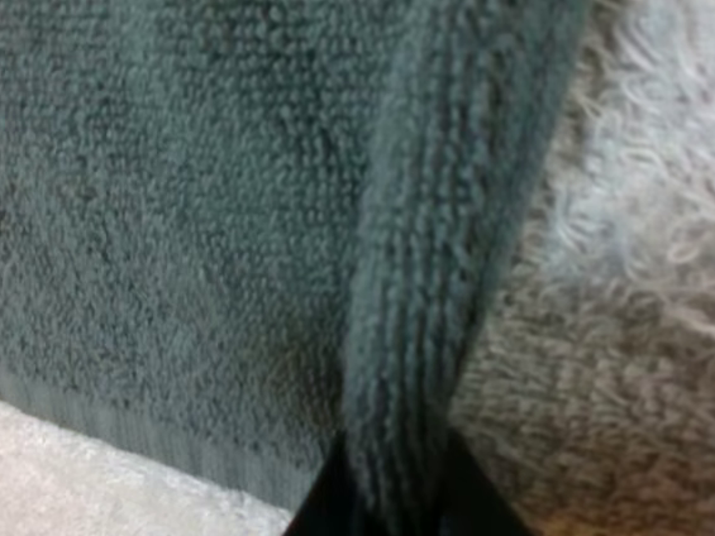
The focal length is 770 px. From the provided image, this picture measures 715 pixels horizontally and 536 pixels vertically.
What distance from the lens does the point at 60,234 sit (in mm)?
140

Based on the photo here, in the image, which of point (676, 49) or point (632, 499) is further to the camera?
point (632, 499)

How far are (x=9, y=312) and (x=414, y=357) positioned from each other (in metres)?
0.093

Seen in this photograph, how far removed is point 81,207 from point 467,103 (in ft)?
0.244

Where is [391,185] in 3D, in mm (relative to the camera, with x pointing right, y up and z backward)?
(5, 11, -103)

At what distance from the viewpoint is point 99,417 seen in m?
0.156

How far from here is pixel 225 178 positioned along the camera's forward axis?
0.119 m

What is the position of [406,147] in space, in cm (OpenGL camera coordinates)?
(0.6, 1.6, -10.0)

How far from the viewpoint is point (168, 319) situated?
0.137 meters

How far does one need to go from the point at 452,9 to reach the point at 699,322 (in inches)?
1.91

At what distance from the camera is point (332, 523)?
80 millimetres

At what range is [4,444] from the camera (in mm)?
178

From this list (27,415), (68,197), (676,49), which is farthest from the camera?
(27,415)

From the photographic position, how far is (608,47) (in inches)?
3.56

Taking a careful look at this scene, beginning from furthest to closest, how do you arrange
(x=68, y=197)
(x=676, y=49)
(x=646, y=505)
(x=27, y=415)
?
1. (x=27, y=415)
2. (x=68, y=197)
3. (x=646, y=505)
4. (x=676, y=49)

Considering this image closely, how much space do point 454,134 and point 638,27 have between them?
2.4 centimetres

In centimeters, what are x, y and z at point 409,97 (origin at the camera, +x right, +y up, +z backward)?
(0.7, 2.2, -9.8)

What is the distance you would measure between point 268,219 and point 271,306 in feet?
0.050

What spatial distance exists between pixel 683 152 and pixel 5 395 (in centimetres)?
14.5

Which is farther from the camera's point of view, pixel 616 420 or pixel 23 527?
pixel 23 527

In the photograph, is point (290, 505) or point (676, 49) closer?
point (676, 49)

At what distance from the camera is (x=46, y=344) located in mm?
155

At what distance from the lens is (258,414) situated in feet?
0.445
